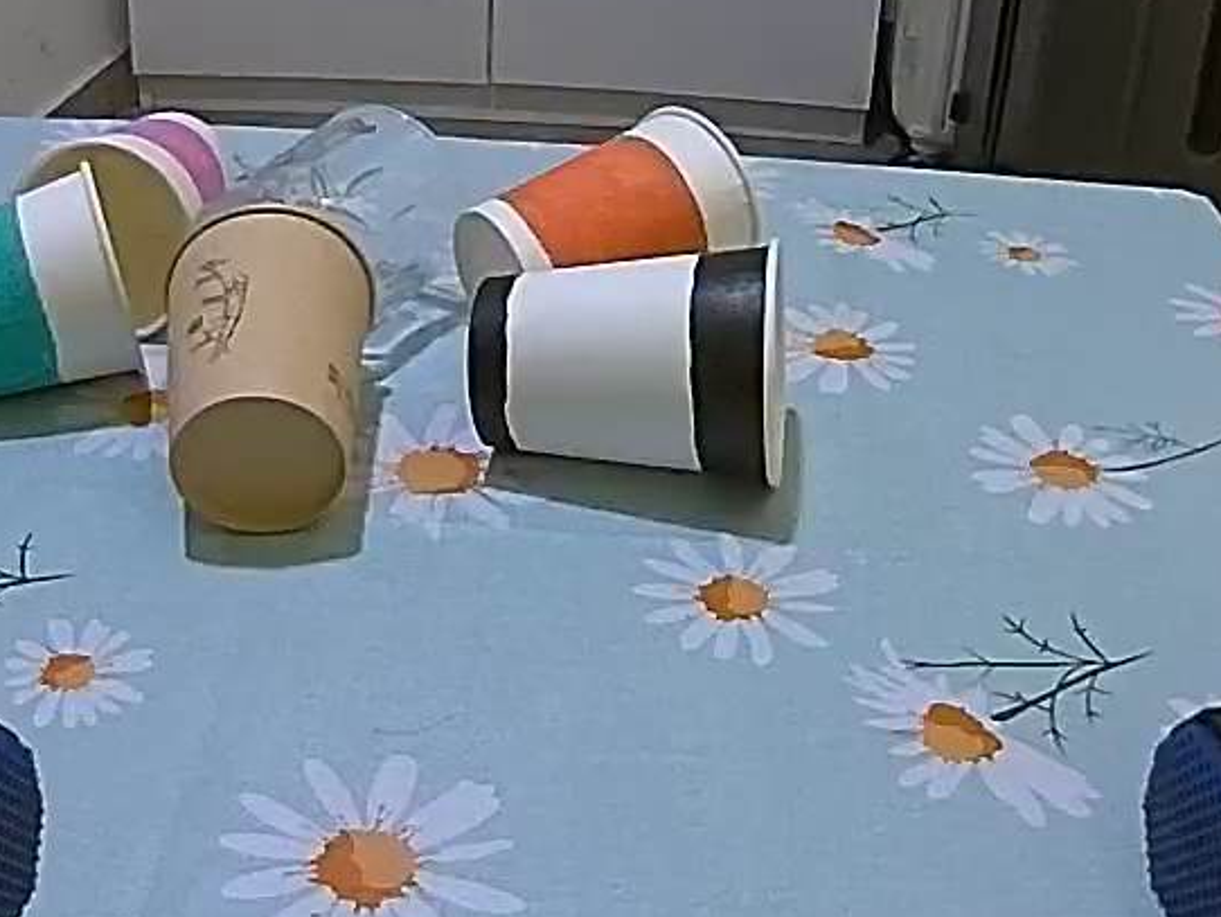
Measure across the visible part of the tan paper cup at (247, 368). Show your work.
True span ≈ 5.5 cm
Opposite edges: (170, 368), (359, 368)
Span in pixels = 359 - 170 = 189 px
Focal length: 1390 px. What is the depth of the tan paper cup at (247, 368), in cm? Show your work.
Depth = focal length × true span / span in pixels = 1390 × 5.5 / 189 = 40.4 cm
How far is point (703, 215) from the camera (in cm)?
48.5
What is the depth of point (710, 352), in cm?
39.0
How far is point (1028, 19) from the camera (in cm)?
127.1
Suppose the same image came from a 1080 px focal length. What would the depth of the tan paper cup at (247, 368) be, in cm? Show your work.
Depth = focal length × true span / span in pixels = 1080 × 5.5 / 189 = 31.4 cm
